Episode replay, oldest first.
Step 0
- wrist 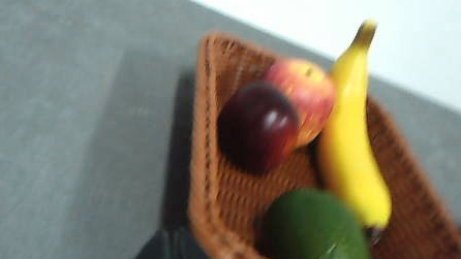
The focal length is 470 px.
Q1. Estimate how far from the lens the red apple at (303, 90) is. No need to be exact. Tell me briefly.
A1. About 15 inches.

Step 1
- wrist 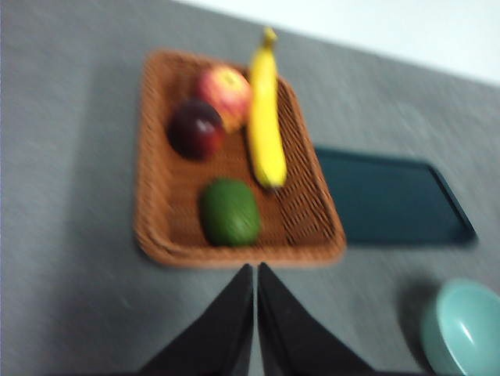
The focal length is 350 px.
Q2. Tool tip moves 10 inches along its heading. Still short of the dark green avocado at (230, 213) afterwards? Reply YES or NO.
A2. NO

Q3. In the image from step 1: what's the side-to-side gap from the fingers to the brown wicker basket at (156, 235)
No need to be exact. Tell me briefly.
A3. Maybe 3 inches left.

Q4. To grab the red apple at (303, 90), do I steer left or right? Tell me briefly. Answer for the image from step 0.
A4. Easy: right.

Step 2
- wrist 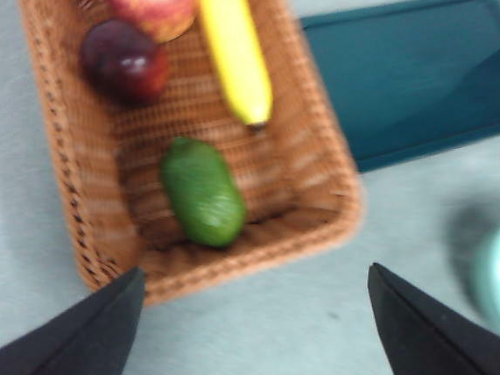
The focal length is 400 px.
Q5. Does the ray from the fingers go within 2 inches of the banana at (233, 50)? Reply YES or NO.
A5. NO

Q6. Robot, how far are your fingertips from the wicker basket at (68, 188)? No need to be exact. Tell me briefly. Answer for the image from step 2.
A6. Something like 7 inches.

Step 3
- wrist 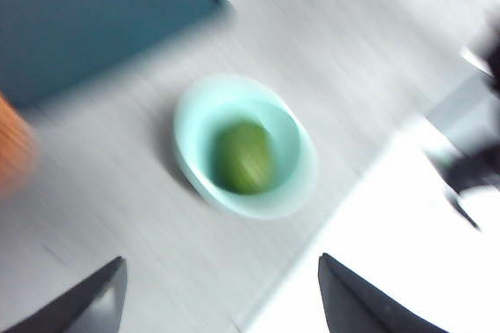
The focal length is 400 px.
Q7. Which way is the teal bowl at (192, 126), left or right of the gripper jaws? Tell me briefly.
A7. The teal bowl at (192, 126)? left.

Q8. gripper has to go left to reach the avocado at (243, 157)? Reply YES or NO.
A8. NO

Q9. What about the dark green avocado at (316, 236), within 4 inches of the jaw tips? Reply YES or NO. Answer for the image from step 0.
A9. NO

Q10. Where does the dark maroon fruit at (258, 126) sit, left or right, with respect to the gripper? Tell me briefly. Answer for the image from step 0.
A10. right

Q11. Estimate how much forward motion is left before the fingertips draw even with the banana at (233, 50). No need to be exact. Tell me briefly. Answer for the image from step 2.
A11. Looks like 9 inches.

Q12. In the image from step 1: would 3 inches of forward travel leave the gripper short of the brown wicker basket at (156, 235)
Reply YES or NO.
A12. YES

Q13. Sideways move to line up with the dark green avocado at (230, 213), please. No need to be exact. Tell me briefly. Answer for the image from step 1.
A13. Should be 1 inch left.

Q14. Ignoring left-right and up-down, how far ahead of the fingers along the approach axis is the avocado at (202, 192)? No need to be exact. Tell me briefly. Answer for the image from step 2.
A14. Estimated 6 inches.

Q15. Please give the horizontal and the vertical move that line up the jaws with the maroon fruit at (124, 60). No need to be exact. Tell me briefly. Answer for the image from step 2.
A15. The move is 4 inches left and 2 inches up.

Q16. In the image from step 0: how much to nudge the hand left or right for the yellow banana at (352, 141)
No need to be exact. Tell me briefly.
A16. Approximately 6 inches right.

